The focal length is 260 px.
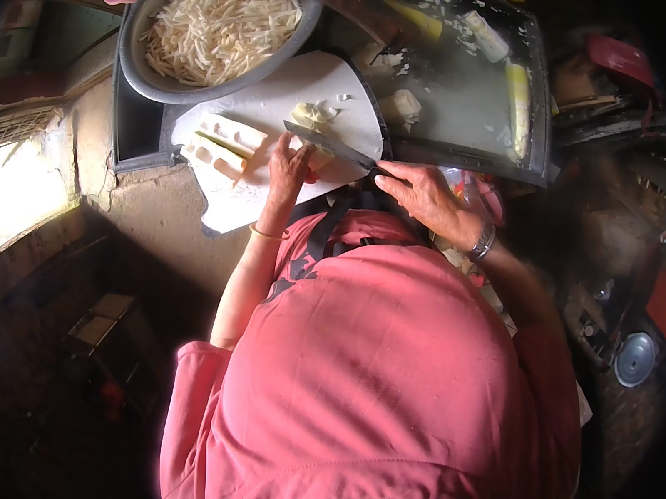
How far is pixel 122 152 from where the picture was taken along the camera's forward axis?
0.422 m

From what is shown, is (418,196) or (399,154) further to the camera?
(399,154)

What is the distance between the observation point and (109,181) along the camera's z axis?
1.155m

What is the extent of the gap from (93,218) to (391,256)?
210.3cm

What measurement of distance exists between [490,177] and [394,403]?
3.754ft

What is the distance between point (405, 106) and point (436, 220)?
304 millimetres

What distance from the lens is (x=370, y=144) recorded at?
17.17 inches

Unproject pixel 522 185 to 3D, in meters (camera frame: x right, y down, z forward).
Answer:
(0.888, -0.297, 0.917)

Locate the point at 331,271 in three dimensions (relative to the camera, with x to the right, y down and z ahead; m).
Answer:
(-0.002, 0.023, 0.262)

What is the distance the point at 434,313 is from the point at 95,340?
1.816 metres

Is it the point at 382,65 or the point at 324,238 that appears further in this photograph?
the point at 382,65

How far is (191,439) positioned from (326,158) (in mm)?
428

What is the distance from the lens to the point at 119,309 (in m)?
1.245

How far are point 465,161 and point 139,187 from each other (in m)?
1.628

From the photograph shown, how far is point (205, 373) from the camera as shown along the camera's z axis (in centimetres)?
21.8

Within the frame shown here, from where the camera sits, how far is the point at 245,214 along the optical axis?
0.475m

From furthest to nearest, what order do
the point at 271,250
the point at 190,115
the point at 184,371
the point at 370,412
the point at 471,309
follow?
the point at 190,115, the point at 271,250, the point at 184,371, the point at 471,309, the point at 370,412

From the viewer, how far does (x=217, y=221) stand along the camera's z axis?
1.552 feet

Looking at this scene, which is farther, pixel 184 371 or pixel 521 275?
pixel 521 275

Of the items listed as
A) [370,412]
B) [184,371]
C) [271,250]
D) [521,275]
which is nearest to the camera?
[370,412]

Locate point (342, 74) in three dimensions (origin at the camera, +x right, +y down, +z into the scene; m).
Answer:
(0.026, -0.330, 0.398)

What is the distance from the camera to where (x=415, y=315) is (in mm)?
175

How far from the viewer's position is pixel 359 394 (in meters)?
0.139
